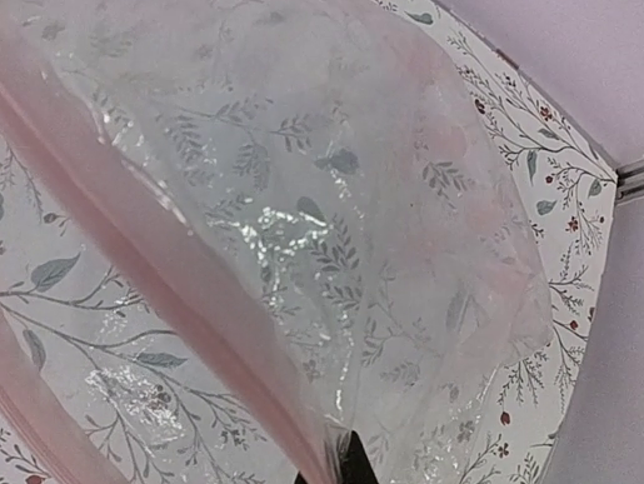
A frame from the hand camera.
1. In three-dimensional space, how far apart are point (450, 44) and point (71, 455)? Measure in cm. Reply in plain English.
The straight-line distance between point (450, 44) and point (71, 455) is 40.9 centimeters.
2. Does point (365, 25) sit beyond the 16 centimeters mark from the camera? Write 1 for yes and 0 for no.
1
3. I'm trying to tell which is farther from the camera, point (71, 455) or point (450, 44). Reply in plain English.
In terms of distance to the camera, between point (71, 455) and point (450, 44) the larger belongs to point (450, 44).
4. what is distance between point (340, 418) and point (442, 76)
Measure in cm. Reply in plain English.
The 3D distance between point (340, 418) and point (442, 76) comes to 26.4 centimeters.
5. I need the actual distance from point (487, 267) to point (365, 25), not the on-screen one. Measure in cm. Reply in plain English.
Measured point to point, point (487, 267) and point (365, 25) are 20.5 centimeters apart.
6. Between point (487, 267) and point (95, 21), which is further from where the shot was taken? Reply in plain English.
Out of point (95, 21) and point (487, 267), the one further from the camera is point (487, 267).
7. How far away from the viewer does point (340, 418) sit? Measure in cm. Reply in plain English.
The distance from the camera to point (340, 418) is 24.3 centimeters.
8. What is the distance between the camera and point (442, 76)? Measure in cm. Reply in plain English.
Point (442, 76) sits 31.7 centimeters from the camera.
